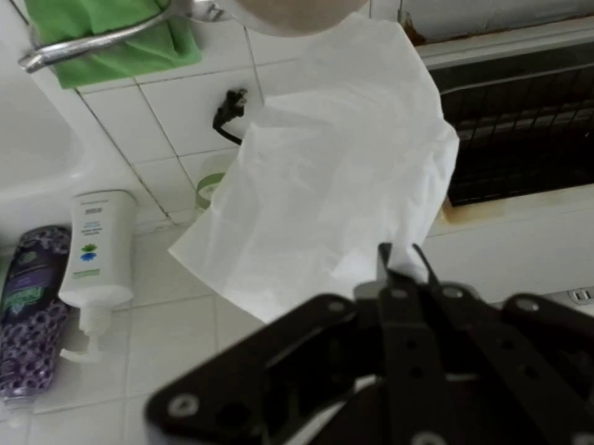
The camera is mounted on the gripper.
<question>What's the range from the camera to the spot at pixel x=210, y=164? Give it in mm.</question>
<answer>Around 555 millimeters.</answer>
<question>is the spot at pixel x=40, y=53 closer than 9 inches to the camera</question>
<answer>No.</answer>
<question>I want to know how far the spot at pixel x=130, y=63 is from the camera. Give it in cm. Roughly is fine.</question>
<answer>Maybe 40 centimeters.</answer>
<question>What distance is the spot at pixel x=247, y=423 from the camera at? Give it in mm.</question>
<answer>That's 87 millimeters.</answer>
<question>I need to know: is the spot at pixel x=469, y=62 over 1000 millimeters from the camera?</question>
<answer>No.</answer>
